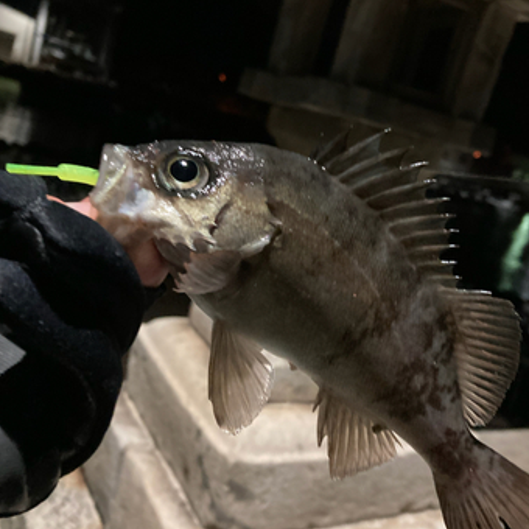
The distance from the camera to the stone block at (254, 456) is 0.805 meters.
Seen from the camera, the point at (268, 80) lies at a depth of 1.094 meters.
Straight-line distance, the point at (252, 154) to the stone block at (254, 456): 0.503 meters.
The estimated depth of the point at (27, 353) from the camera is 0.402 meters.
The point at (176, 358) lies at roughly 0.980 meters from the camera.
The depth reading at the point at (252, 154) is 0.413 meters.
